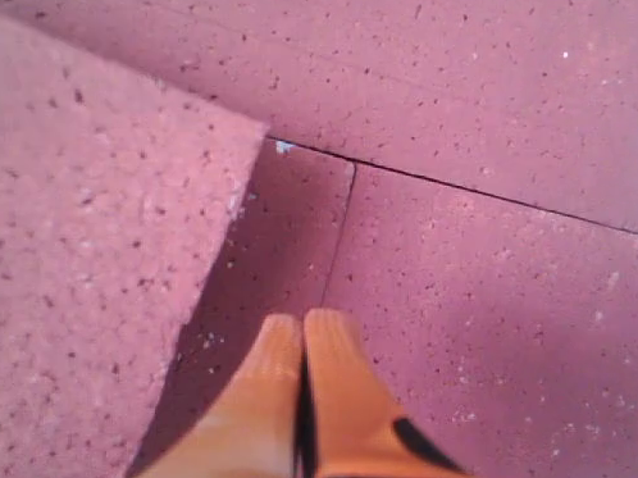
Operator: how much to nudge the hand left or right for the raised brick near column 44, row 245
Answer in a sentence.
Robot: In the left-right direction, the raised brick near column 44, row 245 is displaced from the claw by 0.053 metres left.
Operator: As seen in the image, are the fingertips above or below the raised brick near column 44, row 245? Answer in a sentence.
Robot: In the image, the fingertips are below the raised brick near column 44, row 245.
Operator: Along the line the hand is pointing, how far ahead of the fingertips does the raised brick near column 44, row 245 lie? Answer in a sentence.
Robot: Along the tool axis, the raised brick near column 44, row 245 sits beyond the tool tip by 0.016 metres.
